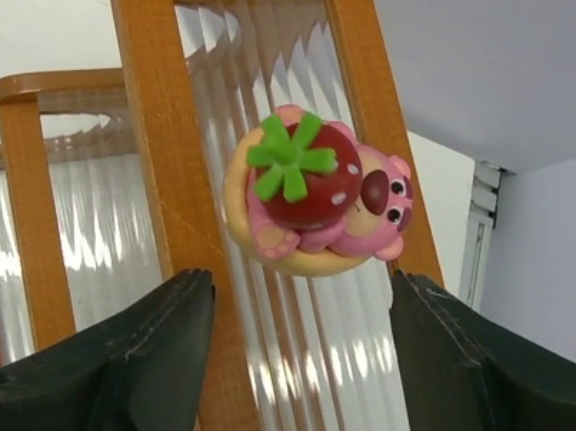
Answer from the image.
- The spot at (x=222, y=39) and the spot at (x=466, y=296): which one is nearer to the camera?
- the spot at (x=222, y=39)
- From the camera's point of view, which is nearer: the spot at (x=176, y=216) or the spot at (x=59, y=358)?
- the spot at (x=59, y=358)
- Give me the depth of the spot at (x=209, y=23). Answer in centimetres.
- 19.9 centimetres
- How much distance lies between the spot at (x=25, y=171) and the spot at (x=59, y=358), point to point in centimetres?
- 23.7 centimetres
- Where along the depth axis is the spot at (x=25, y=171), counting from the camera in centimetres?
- 28.9 centimetres
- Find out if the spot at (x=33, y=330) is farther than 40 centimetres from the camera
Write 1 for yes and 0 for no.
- 0
